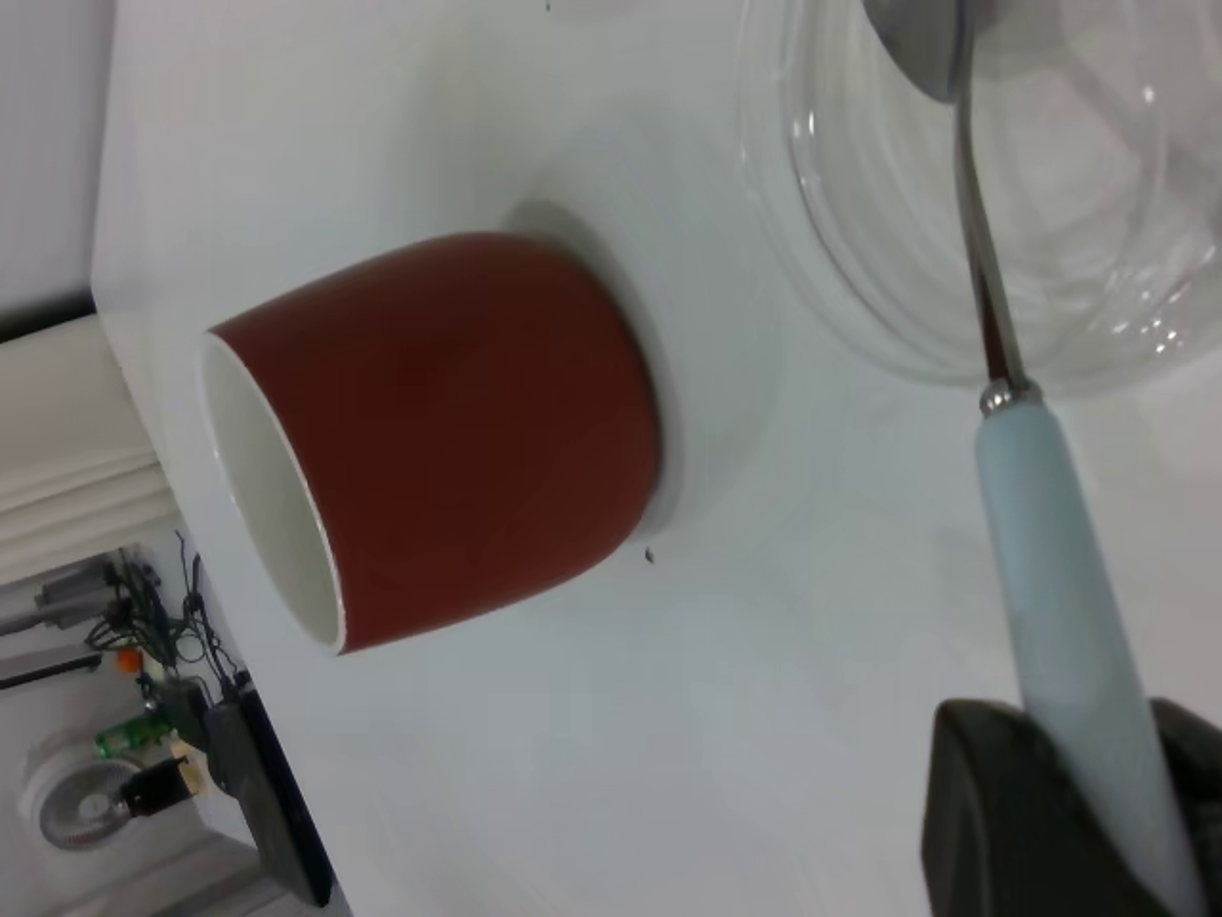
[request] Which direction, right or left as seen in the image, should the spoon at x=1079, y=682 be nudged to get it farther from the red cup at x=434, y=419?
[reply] right
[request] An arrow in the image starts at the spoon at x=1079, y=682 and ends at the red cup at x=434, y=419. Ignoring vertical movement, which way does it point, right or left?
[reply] left
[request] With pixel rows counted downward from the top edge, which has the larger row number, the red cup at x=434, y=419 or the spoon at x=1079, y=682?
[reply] the spoon
